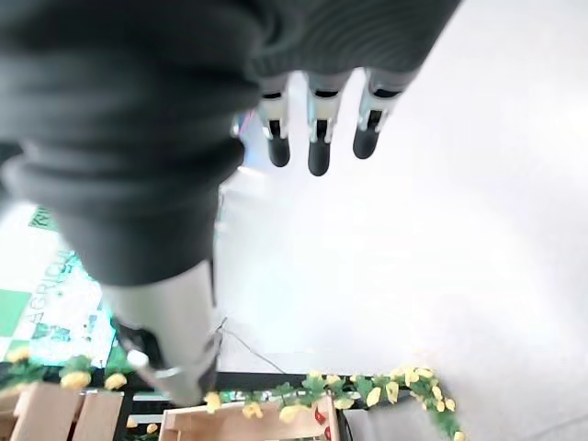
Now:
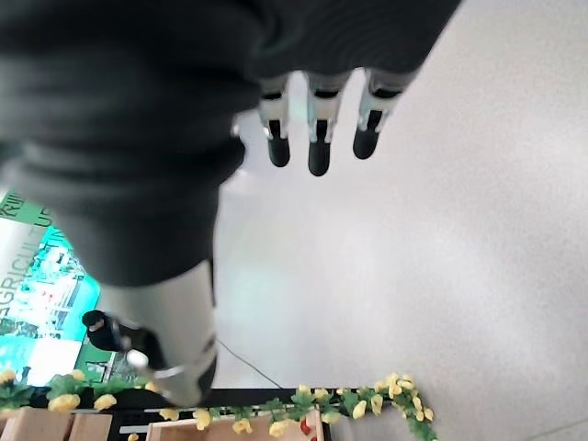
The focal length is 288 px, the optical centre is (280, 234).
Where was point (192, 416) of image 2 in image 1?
[203, 402]
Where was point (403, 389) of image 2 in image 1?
[421, 377]
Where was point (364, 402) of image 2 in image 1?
[378, 389]
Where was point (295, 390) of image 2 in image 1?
[305, 376]
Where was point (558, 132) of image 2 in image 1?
[578, 98]
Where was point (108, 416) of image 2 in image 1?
[119, 395]
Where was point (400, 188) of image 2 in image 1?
[414, 174]
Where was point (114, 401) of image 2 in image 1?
[124, 381]
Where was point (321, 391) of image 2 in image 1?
[333, 378]
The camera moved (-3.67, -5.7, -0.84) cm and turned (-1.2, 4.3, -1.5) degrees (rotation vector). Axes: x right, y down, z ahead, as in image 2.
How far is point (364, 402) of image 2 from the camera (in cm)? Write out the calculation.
In image 1: (378, 389)
Lens distortion: small
With the camera's turn undone = (378, 389) rotated by (1.2, -4.3, 1.5) degrees = (350, 380)
Parallax in y = 380 − 402 = -22 px
Pixels from centre = 380 − 234 = 146 px
Depth = (focal length × move down − pixels from centre × move ahead) / parallax = (288 × (-5.7) − 146 × (-0.84)) / (-22) = (-1641.6 − (-122.64)) / (-22) = -1518.96 / (-22) = 69.0 cm
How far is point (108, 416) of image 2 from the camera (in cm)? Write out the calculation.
In image 1: (119, 395)
Lens distortion: small
With the camera's turn undone = (119, 395) rotated by (1.2, -4.3, 1.5) degrees = (87, 390)
Parallax in y = 390 − 416 = -26 px
Pixels from centre = 390 − 234 = 156 px
Depth = (focal length × move down − pixels from centre × move ahead) / parallax = (288 × (-5.7) − 156 × (-0.84)) / (-26) = (-1641.6 − (-131.04)) / (-26) = -1510.56 / (-26) = 58.1 cm
